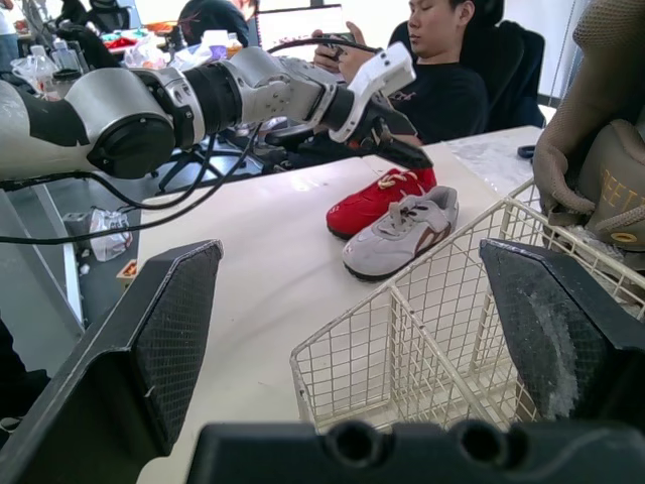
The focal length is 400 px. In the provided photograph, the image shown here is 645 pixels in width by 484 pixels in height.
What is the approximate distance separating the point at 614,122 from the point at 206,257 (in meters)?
0.17

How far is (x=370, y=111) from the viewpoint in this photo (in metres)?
0.42

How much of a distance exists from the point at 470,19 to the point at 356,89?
0.71 metres

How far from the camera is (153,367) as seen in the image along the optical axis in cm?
6.4

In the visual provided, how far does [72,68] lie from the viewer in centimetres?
111.2

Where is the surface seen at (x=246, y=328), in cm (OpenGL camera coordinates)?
(-7.6, -8.6, -39.9)

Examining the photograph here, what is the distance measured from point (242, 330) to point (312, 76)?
0.866ft

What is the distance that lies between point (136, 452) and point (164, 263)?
0.03 metres

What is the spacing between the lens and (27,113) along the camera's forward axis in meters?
0.26

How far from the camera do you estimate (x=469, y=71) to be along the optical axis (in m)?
0.93

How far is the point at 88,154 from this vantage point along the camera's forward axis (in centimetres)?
29.3

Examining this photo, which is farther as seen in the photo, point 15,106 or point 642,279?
point 15,106

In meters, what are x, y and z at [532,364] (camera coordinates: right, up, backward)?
(0.042, -0.024, -0.077)

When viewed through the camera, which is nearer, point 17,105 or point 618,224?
point 618,224

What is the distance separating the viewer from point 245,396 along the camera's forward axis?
33.4cm

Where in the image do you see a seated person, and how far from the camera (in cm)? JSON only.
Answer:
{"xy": [443, 81], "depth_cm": 91.7}

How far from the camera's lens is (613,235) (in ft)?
0.51
